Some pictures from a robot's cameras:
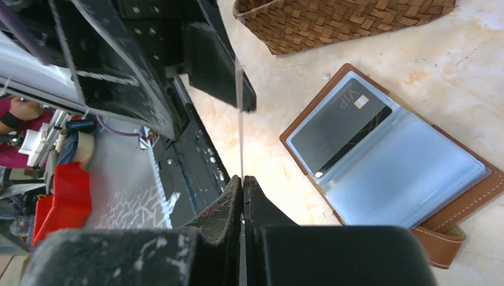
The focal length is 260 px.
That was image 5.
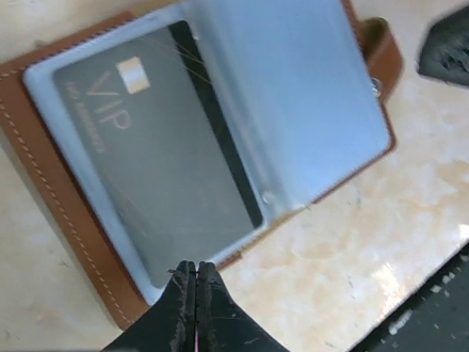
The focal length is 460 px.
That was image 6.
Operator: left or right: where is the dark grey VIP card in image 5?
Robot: Right
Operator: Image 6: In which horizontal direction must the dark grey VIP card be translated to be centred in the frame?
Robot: Right
